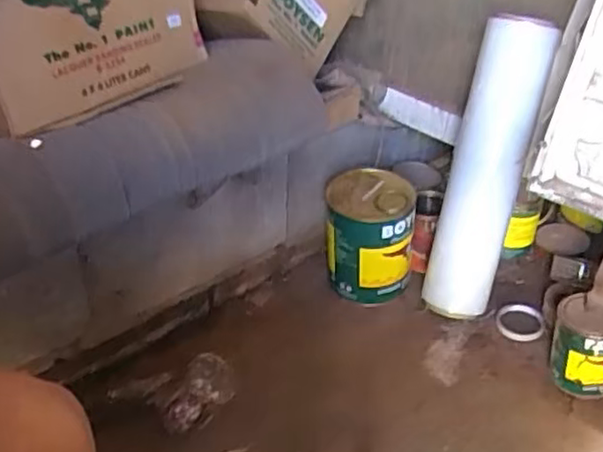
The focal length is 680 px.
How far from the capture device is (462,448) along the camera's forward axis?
3.411 feet

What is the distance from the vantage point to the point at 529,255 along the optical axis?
1354 millimetres

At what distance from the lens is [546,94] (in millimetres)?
1099

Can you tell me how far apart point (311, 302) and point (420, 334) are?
0.210 m

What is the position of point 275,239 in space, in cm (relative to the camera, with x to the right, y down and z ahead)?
(-4.9, 2.5, 128.8)

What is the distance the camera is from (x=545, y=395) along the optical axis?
1075mm

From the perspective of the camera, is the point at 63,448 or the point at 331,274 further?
the point at 331,274

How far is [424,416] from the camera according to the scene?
107.9 centimetres

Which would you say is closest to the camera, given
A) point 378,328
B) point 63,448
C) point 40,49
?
point 63,448

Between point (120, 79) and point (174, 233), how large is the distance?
257 mm

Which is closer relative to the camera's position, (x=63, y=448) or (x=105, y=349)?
(x=63, y=448)

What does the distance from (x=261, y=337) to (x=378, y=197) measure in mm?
322

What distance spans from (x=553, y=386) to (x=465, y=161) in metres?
0.411

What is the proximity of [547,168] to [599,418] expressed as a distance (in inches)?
15.69

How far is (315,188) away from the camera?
130.4cm

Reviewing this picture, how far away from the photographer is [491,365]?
114.0cm

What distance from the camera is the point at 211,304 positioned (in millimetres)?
1246

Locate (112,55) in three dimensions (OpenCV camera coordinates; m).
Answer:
(-0.265, -0.241, 0.962)

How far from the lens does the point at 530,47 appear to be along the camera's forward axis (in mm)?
1070

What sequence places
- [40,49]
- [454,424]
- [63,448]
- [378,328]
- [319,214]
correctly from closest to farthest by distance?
[63,448], [40,49], [454,424], [378,328], [319,214]

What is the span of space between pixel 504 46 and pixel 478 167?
215 mm

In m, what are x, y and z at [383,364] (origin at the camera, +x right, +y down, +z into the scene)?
(0.140, 0.234, 1.140)

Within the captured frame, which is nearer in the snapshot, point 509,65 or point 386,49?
point 509,65
